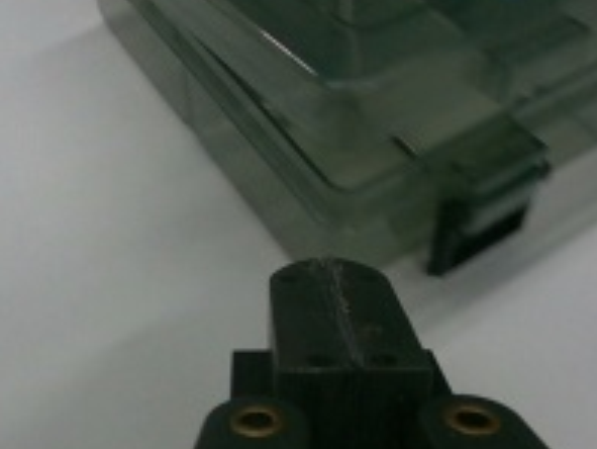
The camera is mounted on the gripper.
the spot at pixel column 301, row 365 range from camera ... 7.8 cm
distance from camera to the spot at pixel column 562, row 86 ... 14.0 cm
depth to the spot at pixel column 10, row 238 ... 16.5 cm
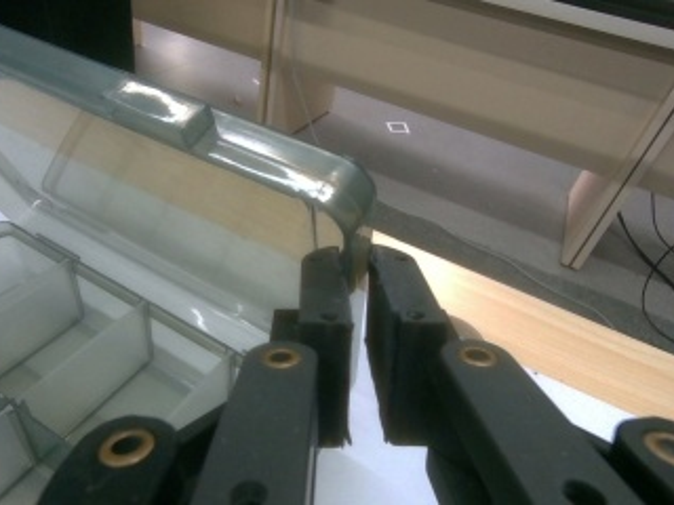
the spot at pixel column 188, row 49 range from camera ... 253.7 cm
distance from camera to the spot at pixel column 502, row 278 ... 147.0 cm
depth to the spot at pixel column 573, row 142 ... 138.4 cm
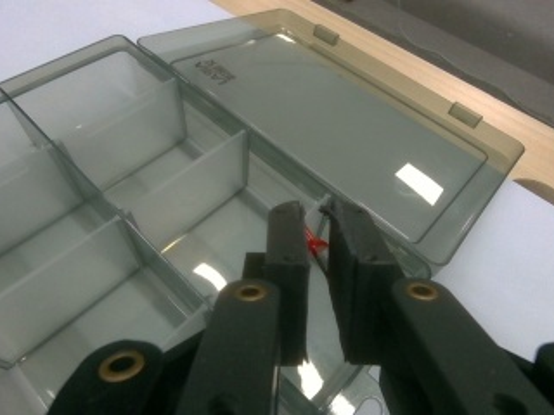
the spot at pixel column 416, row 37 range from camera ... 151.0 cm
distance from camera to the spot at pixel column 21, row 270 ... 16.7 cm
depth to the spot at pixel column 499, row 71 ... 143.3 cm
